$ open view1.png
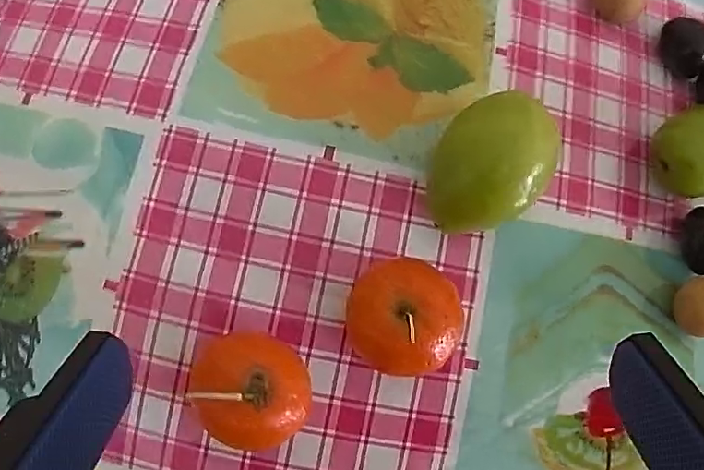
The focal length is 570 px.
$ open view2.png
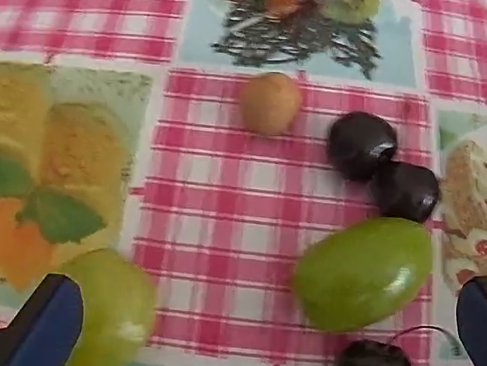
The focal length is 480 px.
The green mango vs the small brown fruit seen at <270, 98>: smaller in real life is the small brown fruit.
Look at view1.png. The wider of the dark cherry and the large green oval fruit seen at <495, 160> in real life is the large green oval fruit.
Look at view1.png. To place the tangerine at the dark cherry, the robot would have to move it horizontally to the right in the image.
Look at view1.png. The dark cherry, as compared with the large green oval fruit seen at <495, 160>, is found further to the right in the image.
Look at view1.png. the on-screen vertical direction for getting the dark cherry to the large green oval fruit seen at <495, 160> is down
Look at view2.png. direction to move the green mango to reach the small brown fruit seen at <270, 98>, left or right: left
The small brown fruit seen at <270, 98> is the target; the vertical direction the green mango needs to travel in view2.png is up.
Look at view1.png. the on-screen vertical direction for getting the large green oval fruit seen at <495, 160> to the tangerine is down
